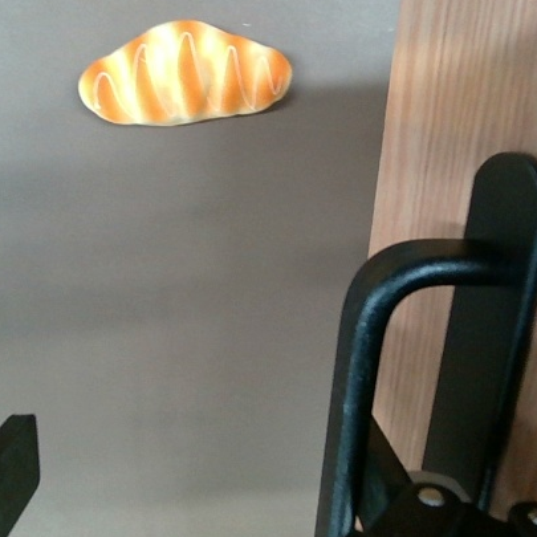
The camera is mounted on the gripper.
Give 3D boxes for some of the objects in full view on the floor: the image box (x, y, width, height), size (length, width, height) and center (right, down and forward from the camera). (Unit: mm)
- orange toy bread: [78, 20, 214, 106], [131, 60, 37], [-53, -124, 319] mm

